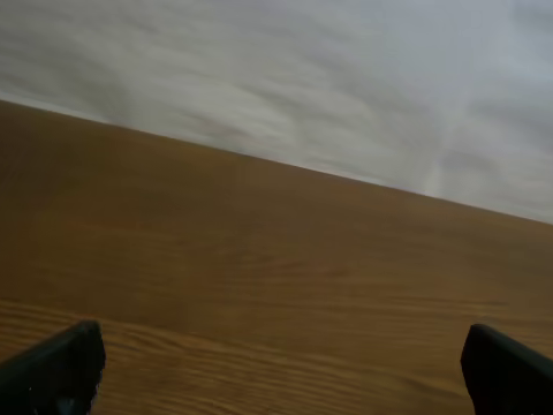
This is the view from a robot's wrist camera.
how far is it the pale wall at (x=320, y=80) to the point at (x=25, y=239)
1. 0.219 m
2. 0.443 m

2

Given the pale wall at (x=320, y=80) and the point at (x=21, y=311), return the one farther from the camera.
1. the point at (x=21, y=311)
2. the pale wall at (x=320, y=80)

2

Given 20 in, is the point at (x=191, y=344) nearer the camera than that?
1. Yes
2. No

1

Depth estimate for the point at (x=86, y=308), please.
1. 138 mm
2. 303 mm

2

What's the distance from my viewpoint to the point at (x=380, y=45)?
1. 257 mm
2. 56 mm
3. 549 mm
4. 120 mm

3

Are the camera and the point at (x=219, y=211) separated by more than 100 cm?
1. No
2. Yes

1

